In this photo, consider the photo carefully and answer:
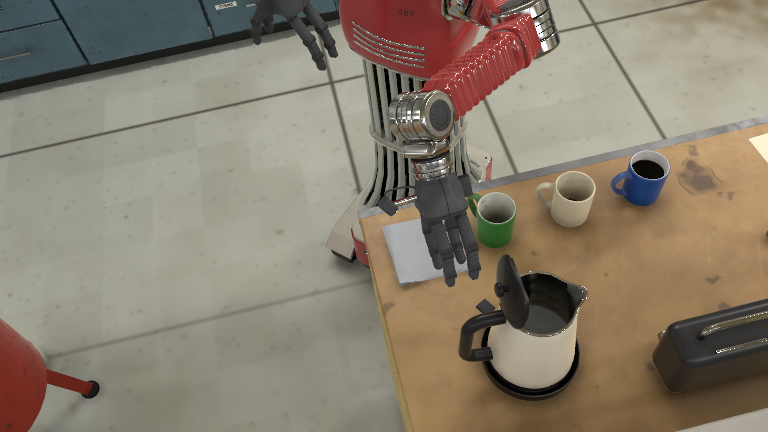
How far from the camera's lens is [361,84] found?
3.011m

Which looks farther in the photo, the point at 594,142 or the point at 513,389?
the point at 594,142

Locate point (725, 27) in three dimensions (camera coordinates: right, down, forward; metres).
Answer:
(1.479, -0.816, 3.018)

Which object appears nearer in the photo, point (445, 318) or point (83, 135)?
point (445, 318)

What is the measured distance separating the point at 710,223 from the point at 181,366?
1696 mm

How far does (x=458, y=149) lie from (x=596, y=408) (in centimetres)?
102.6

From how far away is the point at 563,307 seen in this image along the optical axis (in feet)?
4.063

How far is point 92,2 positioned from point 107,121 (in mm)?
493

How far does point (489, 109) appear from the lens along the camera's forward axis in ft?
9.406

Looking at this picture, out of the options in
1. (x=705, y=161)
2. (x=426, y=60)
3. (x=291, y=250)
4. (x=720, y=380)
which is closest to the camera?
(x=720, y=380)

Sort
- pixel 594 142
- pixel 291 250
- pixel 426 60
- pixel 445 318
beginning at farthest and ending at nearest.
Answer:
1. pixel 594 142
2. pixel 291 250
3. pixel 426 60
4. pixel 445 318

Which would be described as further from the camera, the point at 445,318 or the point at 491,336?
the point at 445,318

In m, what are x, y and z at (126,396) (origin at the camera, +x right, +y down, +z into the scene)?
(-0.847, 0.594, 2.293)

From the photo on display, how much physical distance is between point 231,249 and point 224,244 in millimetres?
38

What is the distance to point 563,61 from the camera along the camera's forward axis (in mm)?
2986

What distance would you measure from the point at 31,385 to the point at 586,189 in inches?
60.74

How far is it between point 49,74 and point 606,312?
9.115 ft

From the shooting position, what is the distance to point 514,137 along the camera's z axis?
2.772m

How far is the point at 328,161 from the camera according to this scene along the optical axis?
2784 mm

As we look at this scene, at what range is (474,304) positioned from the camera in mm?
1379

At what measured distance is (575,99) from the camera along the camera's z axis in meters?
2.858

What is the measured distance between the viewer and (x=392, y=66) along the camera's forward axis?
68.49 inches

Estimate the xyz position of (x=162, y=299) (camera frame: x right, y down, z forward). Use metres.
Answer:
(-0.791, 0.298, 2.490)
